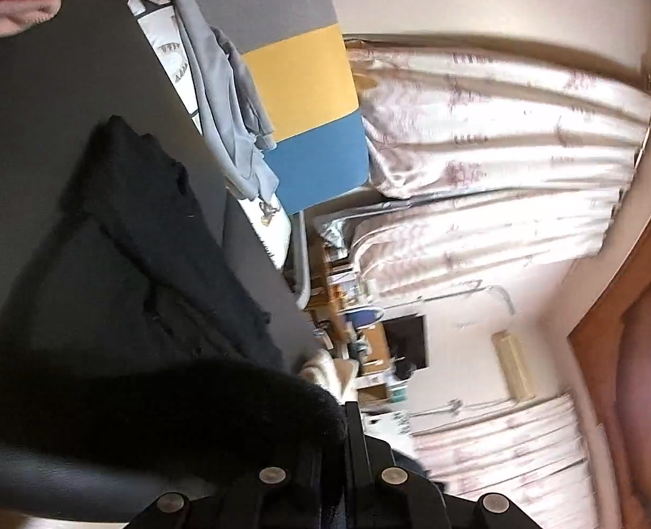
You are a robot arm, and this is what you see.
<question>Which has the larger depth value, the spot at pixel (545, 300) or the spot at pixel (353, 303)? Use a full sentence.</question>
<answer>Of the spot at pixel (545, 300) and the spot at pixel (353, 303), the one with the larger depth is the spot at pixel (545, 300).</answer>
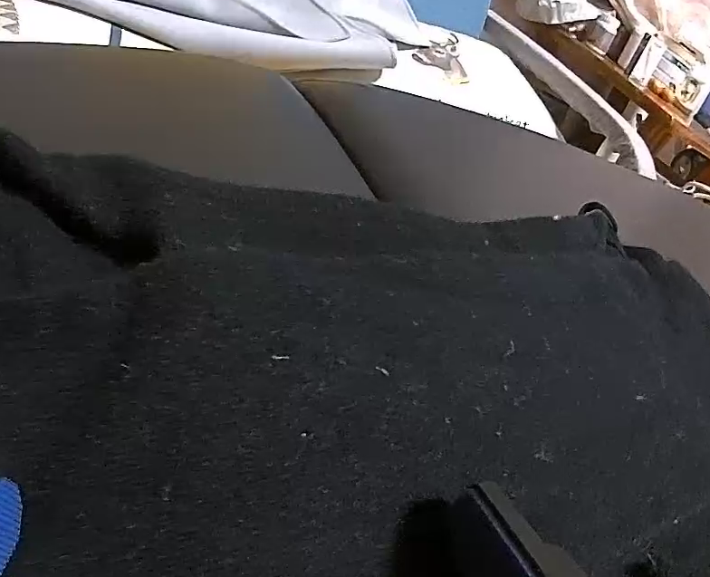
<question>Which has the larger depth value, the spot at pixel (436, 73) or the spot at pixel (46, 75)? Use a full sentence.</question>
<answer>Of the spot at pixel (436, 73) and the spot at pixel (46, 75), the one with the larger depth is the spot at pixel (436, 73).</answer>
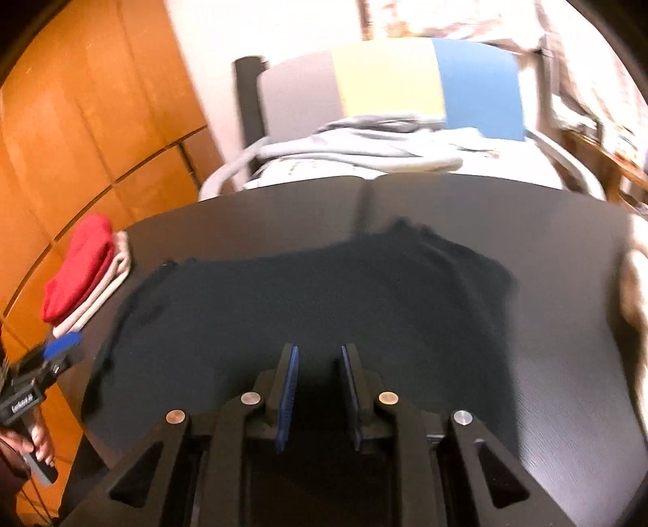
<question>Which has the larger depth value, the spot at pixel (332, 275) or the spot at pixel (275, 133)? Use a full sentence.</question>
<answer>Of the spot at pixel (332, 275) and the spot at pixel (275, 133), the one with the larger depth is the spot at pixel (275, 133).</answer>
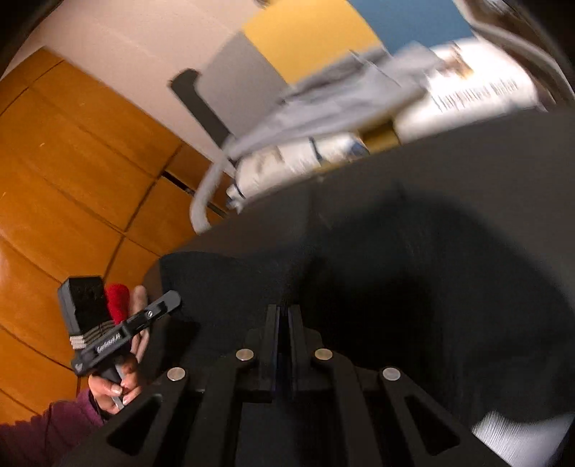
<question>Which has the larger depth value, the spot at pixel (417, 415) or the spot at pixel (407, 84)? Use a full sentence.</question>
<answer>Of the spot at pixel (417, 415) and the spot at pixel (407, 84), the one with the larger depth is the spot at pixel (407, 84).</answer>
